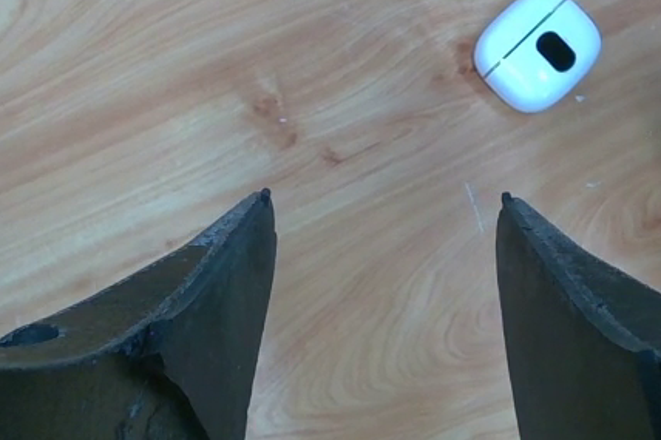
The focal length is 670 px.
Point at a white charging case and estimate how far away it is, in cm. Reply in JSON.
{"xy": [541, 44], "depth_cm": 28.5}
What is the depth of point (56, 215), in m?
0.275
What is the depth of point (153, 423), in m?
0.071
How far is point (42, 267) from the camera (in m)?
0.271
